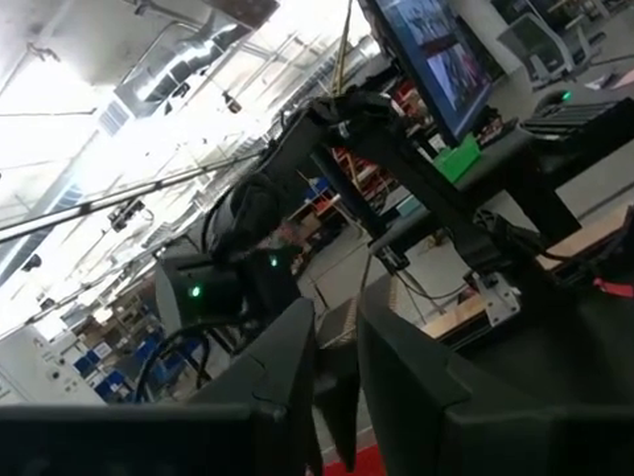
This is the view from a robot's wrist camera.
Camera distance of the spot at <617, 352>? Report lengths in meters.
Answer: Approximately 0.503m.
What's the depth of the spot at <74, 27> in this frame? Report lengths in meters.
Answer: 2.751m.
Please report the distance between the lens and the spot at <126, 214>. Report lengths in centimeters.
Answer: 480.3cm from the camera.
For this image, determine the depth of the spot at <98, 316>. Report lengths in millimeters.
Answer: Close to 4731mm.
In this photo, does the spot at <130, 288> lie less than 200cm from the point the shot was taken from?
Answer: No.
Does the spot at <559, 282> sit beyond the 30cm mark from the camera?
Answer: Yes.
